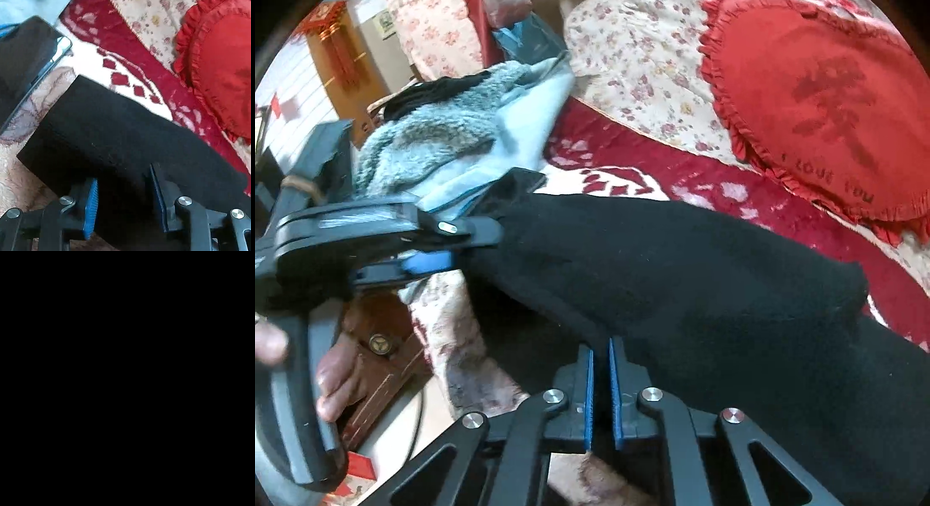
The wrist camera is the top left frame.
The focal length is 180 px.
Now determine: the black knit pants at (126, 139) or the spot at (196, 54), which is farther from the camera? Answer: spot at (196, 54)
If I'm looking through this camera, how far away is the spot at (43, 218)? (Unit: centimetres) Round it. Leave out the unit. Answer: 6
How far off is the spot at (195, 101) from whoever took this picture? (Unit: centimetres) Round it. Leave out the unit. Answer: 33
